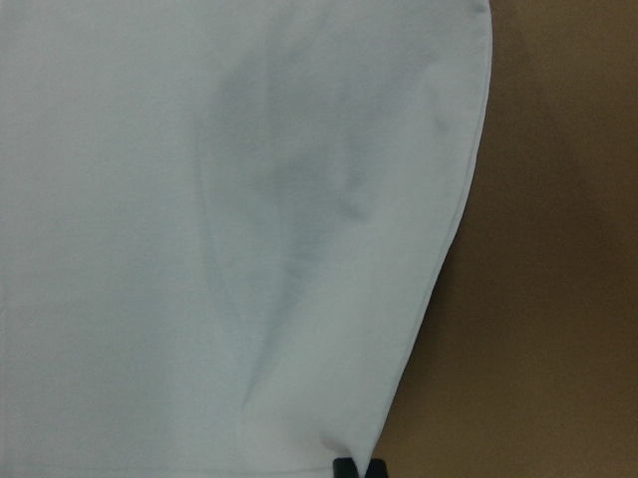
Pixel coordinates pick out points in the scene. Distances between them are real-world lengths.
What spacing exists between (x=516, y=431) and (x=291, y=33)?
0.279m

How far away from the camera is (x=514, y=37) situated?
26.9 cm

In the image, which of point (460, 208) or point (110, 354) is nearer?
point (460, 208)

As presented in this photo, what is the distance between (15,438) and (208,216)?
0.221 meters

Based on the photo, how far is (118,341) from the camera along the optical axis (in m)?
0.319

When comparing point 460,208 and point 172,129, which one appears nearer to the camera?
point 460,208

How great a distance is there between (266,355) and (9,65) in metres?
0.306

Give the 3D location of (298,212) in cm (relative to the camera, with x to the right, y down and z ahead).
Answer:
(-1.4, -1.6, 29.3)

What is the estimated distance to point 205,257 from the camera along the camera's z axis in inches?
12.09

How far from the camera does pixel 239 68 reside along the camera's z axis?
30.8 cm

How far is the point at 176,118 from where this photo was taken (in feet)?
1.049

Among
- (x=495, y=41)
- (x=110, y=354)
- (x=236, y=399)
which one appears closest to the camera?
(x=495, y=41)

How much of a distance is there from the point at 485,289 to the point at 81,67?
1.062 ft

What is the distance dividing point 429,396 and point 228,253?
6.01 inches

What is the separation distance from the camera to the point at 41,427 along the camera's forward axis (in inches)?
12.98

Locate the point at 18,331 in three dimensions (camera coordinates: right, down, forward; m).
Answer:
(-0.223, 0.069, 0.340)

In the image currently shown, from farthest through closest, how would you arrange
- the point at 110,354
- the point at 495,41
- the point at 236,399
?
the point at 110,354 → the point at 236,399 → the point at 495,41

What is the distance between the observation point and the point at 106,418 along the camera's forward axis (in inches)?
12.48

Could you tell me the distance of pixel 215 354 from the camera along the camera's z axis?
301mm

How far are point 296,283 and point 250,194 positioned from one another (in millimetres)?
67

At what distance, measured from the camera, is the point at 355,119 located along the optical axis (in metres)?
0.288

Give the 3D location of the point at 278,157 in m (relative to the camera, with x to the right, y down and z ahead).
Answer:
(-0.027, -0.052, 0.300)

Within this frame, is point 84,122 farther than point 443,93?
Yes
